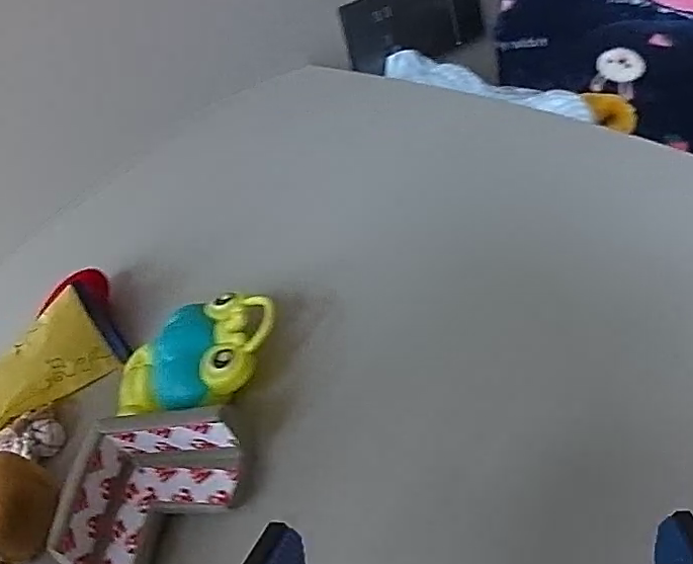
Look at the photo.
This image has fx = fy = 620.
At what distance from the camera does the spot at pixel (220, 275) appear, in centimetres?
31.4
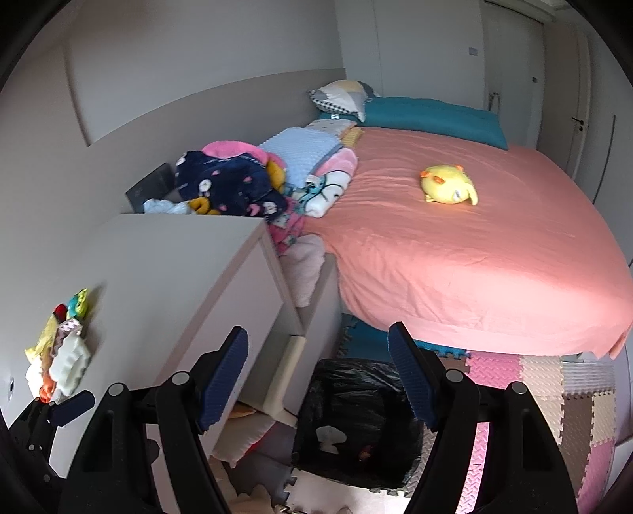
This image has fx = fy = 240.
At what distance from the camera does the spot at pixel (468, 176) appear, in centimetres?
90.1
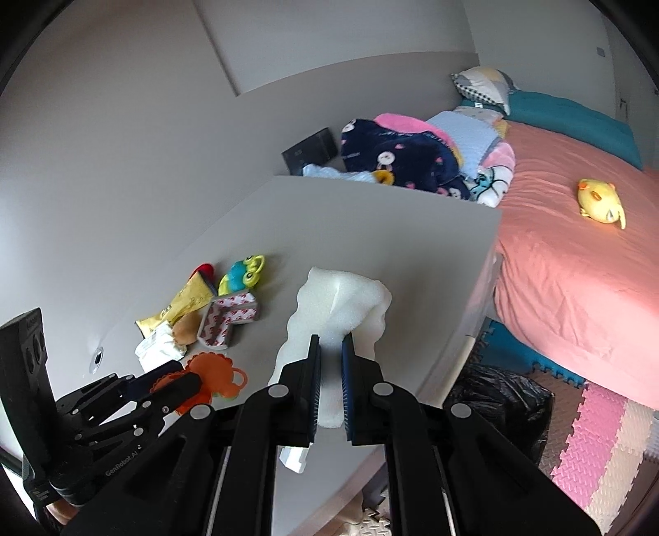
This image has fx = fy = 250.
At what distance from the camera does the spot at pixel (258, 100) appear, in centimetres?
45.3
